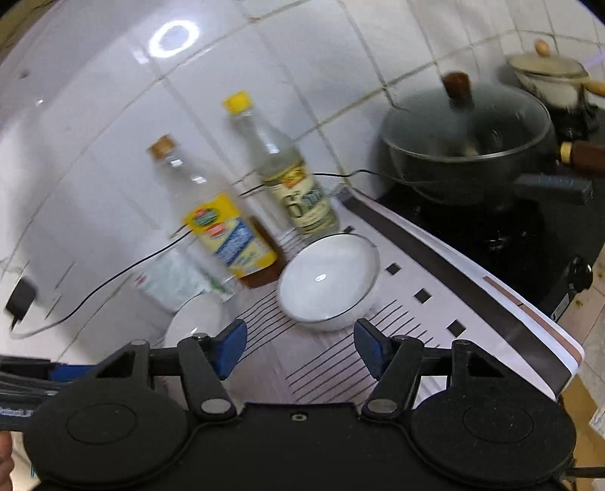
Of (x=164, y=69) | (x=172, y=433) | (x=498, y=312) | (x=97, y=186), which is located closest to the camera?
(x=172, y=433)

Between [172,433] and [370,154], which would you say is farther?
[370,154]

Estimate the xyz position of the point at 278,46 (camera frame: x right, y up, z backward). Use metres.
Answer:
(-0.030, 0.322, -0.329)

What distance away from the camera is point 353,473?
1.52 inches

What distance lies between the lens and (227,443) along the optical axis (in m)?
0.046

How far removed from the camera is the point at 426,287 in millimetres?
295

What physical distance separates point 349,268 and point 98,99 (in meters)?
0.422

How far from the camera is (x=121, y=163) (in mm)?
335

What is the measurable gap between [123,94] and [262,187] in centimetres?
27.1

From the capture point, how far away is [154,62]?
0.914ft

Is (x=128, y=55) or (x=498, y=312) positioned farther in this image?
(x=128, y=55)

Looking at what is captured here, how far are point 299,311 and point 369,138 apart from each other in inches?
13.45

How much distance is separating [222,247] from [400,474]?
1.228 feet

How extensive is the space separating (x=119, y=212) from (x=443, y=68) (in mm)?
671

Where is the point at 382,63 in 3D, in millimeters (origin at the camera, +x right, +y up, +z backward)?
(150, 353, -391)

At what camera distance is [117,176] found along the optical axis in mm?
340

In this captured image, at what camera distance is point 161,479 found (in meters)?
0.034

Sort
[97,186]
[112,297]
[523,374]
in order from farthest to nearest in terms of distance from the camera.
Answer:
1. [112,297]
2. [97,186]
3. [523,374]

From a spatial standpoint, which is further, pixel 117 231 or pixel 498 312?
pixel 117 231

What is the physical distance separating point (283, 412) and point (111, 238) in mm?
448

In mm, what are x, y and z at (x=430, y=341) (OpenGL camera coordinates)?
(132, -80, -252)

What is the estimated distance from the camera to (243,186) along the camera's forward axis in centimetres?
43.0

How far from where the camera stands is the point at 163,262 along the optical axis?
40.2 cm
